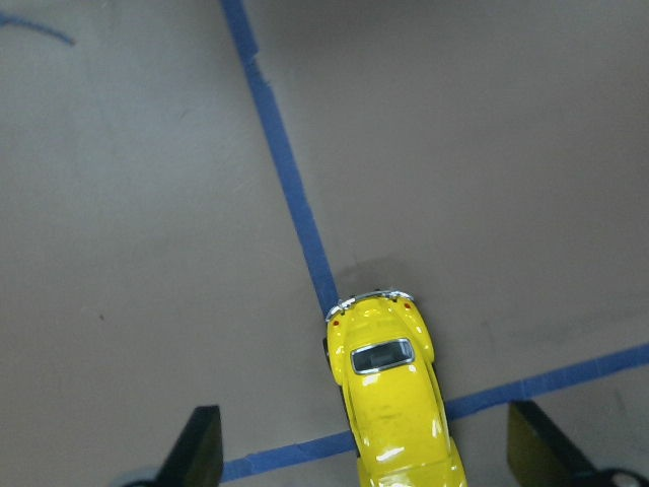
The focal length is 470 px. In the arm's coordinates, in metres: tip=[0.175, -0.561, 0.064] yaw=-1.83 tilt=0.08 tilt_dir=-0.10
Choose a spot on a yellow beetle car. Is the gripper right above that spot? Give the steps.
Yellow beetle car: pixel (379, 352)
Where the gripper would land: (355, 376)
Offset right in the picture ≈ 0.011 m
Offset up in the picture ≈ 0.009 m
Picture right, in the arm's axes = (cos(yaw), sin(yaw)) = (cos(-1.83), sin(-1.83)) = (-0.256, -0.967)
Picture up, in the arm's axes = (-sin(yaw), cos(yaw)) = (0.967, -0.256)
Move = offset right × picture right + offset up × picture up = 0.011 × (-0.256, -0.967) + 0.009 × (0.967, -0.256) = (0.006, -0.013) m
Target = tip + move = (0.175, -0.561) + (0.006, -0.013) = (0.181, -0.574) m
Length of the move = √(0.006² + (-0.013)²) = 0.014 m
Lined up (within 0.02 m)? 0.014 < 0.02, so yes
